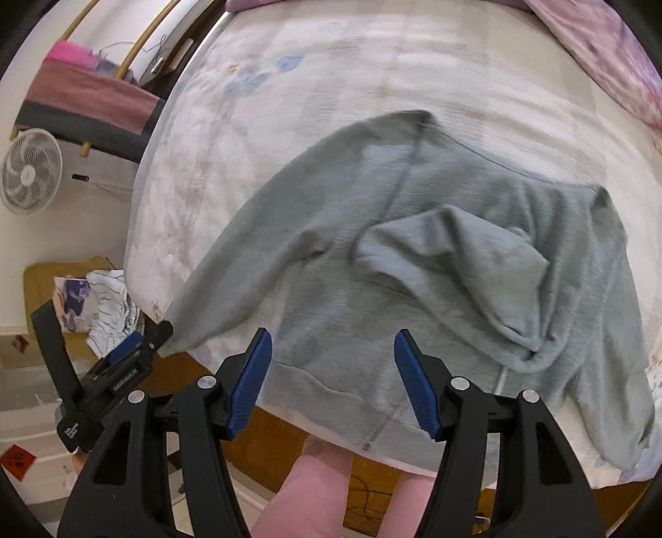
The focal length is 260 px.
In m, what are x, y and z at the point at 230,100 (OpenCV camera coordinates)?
(-0.198, -0.340, 0.399)

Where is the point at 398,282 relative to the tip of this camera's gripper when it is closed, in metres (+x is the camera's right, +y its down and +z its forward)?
(0.073, -0.025, 0.142)

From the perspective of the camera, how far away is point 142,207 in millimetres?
499

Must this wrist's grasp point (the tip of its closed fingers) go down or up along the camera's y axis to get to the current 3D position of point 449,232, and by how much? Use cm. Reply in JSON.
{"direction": "up", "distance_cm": 7.8}

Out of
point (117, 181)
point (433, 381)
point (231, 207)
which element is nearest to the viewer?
point (433, 381)

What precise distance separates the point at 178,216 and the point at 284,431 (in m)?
0.97

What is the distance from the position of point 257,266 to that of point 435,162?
0.867 feet

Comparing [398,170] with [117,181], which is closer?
[398,170]

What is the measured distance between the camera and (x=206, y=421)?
0.199 ft

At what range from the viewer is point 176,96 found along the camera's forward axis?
480 mm

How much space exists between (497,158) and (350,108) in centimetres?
20.8

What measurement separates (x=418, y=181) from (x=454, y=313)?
0.15m

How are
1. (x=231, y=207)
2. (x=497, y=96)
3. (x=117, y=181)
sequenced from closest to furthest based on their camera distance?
(x=497, y=96) < (x=231, y=207) < (x=117, y=181)

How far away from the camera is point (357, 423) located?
277 mm

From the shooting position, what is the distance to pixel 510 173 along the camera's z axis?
8.68 inches

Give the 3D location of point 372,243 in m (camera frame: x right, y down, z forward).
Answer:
(0.048, -0.032, 0.284)

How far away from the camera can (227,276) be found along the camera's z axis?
0.37 m

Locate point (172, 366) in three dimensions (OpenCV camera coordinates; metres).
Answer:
(-0.958, 0.572, 1.272)

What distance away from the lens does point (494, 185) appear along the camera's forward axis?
22.9 cm

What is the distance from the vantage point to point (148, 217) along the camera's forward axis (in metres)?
0.48

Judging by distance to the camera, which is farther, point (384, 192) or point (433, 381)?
point (384, 192)

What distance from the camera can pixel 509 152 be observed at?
0.23 metres

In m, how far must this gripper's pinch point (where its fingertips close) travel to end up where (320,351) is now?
0.18

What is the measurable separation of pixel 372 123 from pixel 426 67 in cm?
14.4

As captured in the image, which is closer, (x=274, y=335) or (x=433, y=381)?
(x=433, y=381)

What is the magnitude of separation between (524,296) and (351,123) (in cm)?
30.0

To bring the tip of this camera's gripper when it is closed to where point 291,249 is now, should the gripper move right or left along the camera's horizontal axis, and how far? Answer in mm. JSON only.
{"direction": "left", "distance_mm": 49}
